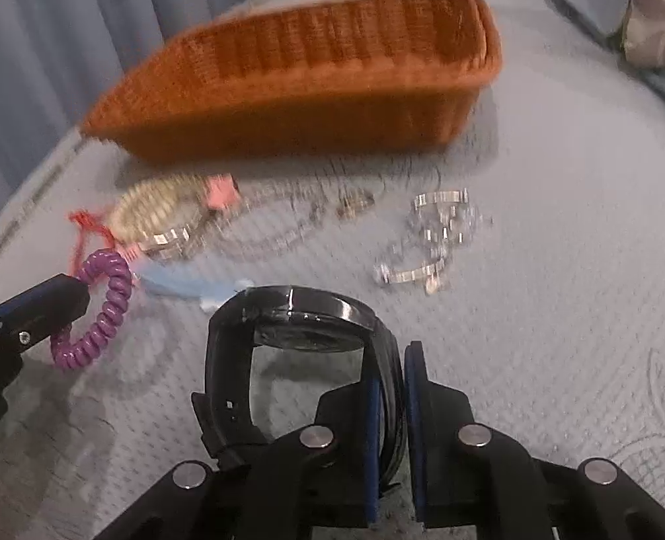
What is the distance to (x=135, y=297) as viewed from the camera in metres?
0.209

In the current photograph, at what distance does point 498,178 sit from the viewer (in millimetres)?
210

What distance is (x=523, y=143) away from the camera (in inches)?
9.01

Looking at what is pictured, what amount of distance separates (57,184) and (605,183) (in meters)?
0.480

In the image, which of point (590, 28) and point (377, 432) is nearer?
point (377, 432)

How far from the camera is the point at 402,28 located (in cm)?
30.0

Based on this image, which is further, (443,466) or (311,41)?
(311,41)

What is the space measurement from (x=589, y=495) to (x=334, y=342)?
0.083 m

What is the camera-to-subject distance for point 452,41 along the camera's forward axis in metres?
0.284

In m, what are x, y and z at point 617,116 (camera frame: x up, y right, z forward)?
(0.120, 0.216, 0.242)

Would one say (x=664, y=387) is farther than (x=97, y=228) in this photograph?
No

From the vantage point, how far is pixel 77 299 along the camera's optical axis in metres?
0.155

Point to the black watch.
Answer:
(296,339)

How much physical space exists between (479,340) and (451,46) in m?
0.250

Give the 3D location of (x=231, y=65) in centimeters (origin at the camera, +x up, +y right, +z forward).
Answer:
(19.9, -10.6, 35.9)

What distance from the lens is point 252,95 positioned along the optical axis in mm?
197

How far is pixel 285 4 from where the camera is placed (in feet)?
2.293

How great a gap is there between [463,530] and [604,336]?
0.318 feet
